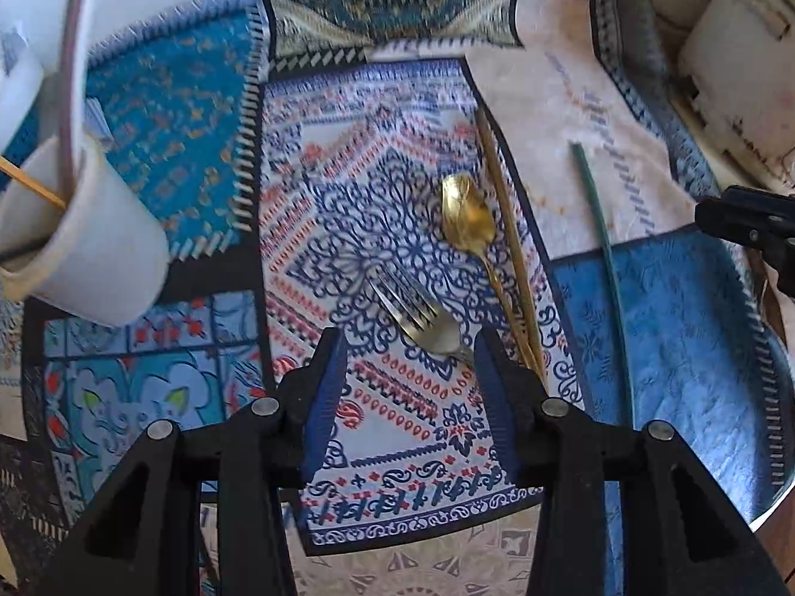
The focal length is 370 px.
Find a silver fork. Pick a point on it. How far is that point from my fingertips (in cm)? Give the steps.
Where the fingertips would meet: at (410, 341), depth ≈ 13.1 cm
Silver fork: at (438, 333), depth ≈ 19.4 cm
Ahead = object depth - fingertip depth = 19.4 - 13.1 = 6.3 cm
Right of the fingertips ≈ 1.5 cm
Down from the fingertips ≈ 1.3 cm
Distance = √(ahead² + right² + down²) = √(6.3² + 1.5² + 1.3²) = 6.6 cm
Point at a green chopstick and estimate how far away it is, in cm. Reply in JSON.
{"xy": [602, 232], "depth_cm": 22.6}
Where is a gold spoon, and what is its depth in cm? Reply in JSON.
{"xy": [466, 219], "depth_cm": 21.3}
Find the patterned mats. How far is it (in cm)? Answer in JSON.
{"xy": [172, 113], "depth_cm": 24.4}
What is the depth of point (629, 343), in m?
0.199
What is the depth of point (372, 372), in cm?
18.3
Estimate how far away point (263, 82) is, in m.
0.261
